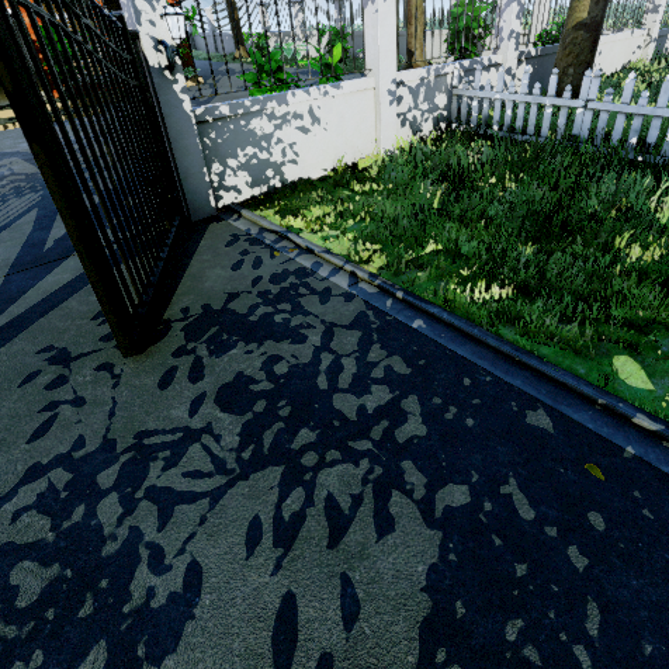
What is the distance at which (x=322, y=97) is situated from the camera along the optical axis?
6185mm

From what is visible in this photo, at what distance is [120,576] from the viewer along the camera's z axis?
2.23m

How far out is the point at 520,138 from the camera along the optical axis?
6946 millimetres

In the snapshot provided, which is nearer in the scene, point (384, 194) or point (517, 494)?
point (517, 494)

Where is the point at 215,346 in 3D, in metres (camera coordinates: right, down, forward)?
(-0.92, 0.08, 3.58)

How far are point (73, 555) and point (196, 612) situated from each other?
28.6 inches

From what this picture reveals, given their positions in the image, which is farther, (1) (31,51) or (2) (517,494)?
(1) (31,51)

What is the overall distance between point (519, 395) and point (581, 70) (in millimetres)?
7848

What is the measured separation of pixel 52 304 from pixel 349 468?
11.1ft

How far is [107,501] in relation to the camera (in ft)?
8.41

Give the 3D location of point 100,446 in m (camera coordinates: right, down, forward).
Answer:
(-1.41, 0.67, 2.88)

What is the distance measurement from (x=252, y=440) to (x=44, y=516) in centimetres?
111

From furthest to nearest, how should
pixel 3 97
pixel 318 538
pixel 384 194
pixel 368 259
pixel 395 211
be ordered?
pixel 3 97 → pixel 384 194 → pixel 395 211 → pixel 368 259 → pixel 318 538

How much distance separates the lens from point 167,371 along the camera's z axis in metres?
3.39

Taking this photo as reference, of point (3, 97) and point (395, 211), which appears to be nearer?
point (395, 211)

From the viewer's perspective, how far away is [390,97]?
6.75 m

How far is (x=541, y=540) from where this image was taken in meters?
2.14

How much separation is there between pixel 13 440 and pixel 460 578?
276cm

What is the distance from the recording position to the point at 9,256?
17.2ft

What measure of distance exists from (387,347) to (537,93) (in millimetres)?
5519

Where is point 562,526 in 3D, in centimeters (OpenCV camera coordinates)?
(111, 92, 218)

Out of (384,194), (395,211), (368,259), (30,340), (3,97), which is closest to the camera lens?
(30,340)

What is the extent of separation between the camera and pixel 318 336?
11.7 ft
